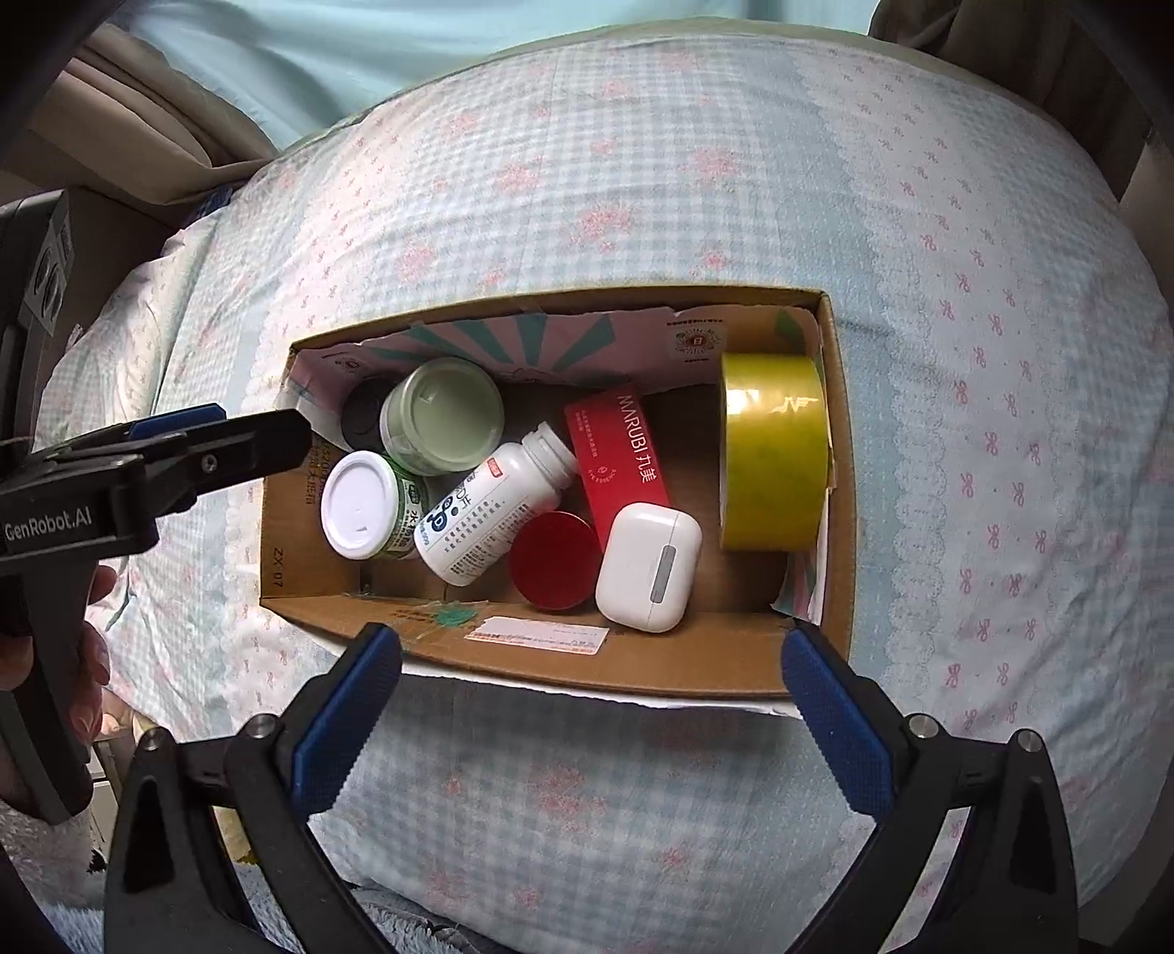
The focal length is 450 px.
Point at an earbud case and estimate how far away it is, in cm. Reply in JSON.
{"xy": [650, 567], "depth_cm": 20.2}
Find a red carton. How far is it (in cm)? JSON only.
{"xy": [621, 456], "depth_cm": 23.2}
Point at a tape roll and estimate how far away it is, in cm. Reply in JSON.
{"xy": [775, 452], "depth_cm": 16.5}
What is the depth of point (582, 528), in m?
0.23
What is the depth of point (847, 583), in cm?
14.7
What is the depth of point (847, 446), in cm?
15.0
